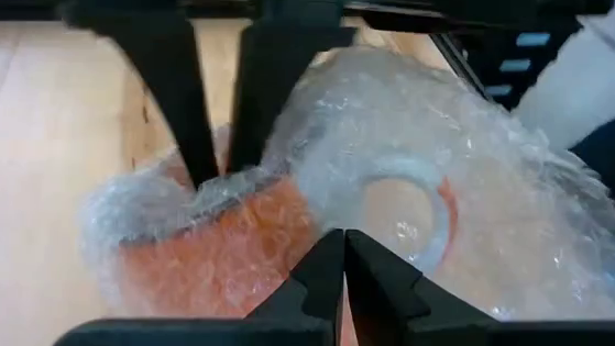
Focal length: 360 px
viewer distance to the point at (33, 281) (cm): 19.5
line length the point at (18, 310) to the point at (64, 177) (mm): 87
